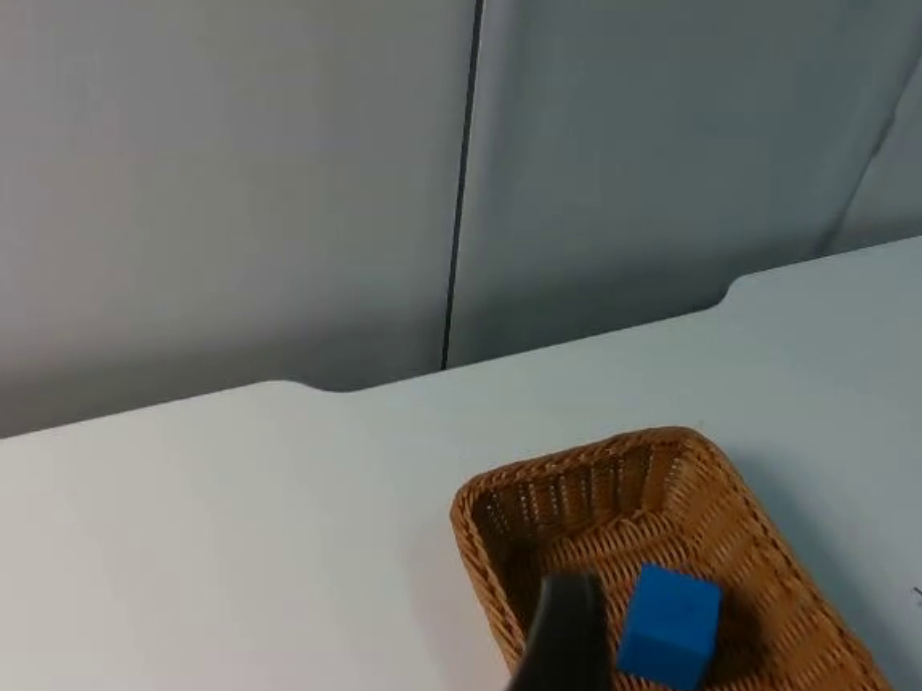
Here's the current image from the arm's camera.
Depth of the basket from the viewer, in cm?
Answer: Around 59.5 centimeters.
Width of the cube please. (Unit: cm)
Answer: 5.2 centimeters, roughly.
